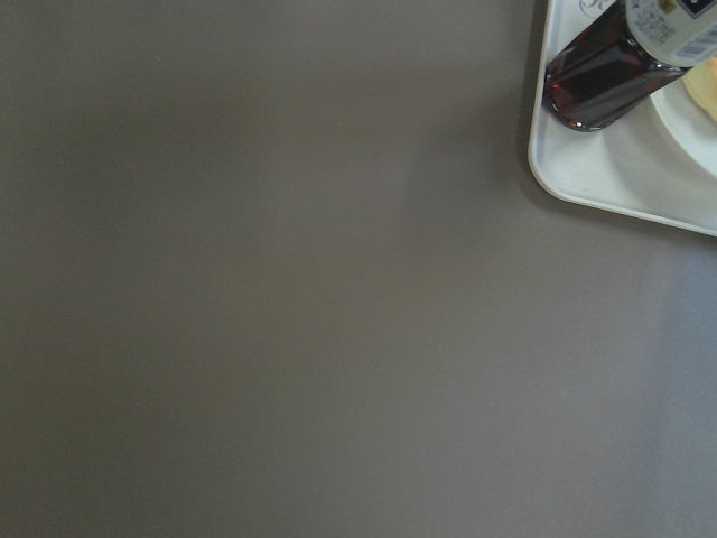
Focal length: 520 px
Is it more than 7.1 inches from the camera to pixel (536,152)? Yes
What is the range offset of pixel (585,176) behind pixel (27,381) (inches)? 3.1 inches
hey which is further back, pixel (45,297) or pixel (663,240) Pixel (663,240)
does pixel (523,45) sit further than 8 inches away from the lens Yes
